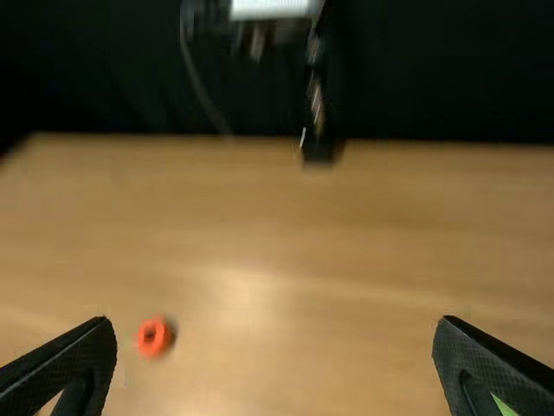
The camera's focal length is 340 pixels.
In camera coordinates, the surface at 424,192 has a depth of 44.3 cm.
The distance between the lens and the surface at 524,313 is 34.2 cm.
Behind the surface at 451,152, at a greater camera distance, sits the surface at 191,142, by 13.4 cm.
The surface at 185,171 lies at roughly 56.6 cm from the camera.
